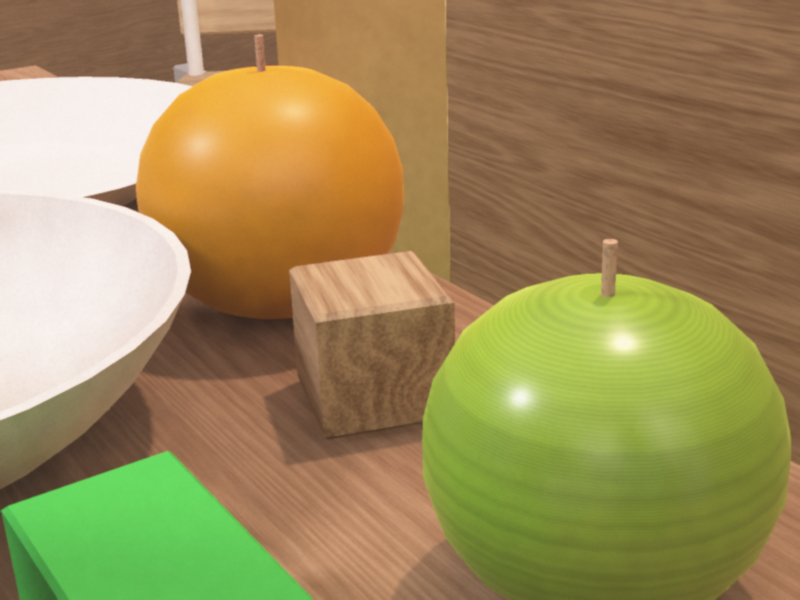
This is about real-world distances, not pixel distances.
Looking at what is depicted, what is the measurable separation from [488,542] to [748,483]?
0.146 feet

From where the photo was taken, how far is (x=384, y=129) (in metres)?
0.34

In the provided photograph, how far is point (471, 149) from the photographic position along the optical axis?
895 millimetres

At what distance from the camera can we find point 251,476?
0.27 metres

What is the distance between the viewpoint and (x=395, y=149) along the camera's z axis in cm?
34.0

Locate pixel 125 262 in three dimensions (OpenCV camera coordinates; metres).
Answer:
(-0.076, -0.010, 0.316)

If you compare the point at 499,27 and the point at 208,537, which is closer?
the point at 208,537

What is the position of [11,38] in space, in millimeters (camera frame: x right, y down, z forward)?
(-936, -630, 2746)

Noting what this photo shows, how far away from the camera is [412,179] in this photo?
1459 millimetres

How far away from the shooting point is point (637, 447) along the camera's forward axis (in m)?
0.18

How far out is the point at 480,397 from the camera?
196mm

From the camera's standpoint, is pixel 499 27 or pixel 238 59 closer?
pixel 499 27

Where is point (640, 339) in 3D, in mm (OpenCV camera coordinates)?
(40, 7, 192)

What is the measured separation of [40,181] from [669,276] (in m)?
0.43

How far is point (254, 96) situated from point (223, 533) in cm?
15.6

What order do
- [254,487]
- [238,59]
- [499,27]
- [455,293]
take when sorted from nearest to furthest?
[254,487] → [455,293] → [499,27] → [238,59]

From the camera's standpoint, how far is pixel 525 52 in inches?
31.89

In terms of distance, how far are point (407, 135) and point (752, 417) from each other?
1273 millimetres

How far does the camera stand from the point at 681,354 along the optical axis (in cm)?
19.1

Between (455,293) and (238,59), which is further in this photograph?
(238,59)

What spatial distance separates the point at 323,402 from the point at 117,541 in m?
0.09

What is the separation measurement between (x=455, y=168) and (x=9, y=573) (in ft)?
2.34

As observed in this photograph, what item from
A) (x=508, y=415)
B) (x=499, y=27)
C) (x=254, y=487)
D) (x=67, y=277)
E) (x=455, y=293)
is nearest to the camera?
(x=508, y=415)
